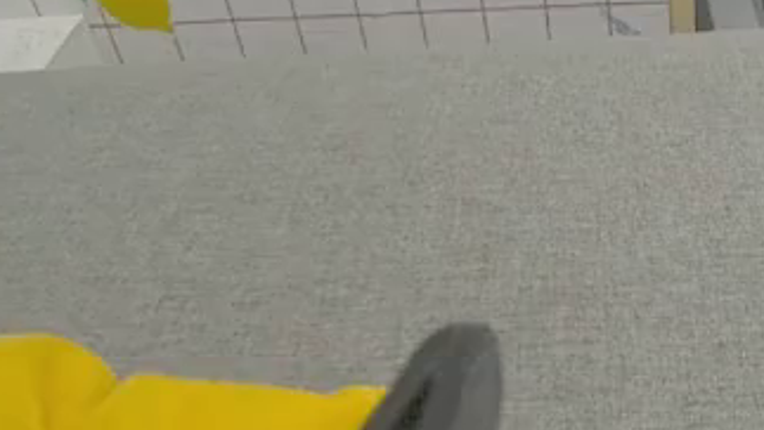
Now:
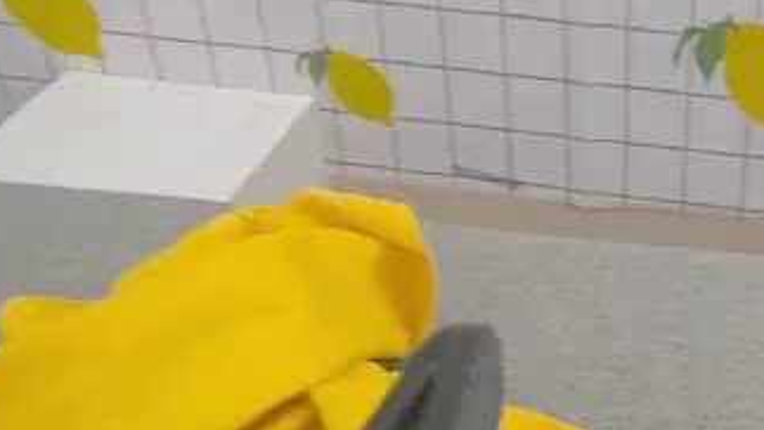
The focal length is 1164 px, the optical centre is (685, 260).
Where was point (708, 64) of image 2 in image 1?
out of view
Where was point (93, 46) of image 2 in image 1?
out of view
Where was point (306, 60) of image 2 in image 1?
out of view
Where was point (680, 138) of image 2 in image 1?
out of view
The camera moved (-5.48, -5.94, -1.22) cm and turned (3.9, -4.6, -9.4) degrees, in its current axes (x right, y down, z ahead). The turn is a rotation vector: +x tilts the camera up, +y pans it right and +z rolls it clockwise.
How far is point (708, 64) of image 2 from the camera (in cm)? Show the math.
In image 1: out of view, so can't triangulate
Depth ≈ 87.7 cm
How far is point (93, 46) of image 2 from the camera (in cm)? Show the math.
In image 1: out of view, so can't triangulate
Depth ≈ 93.5 cm
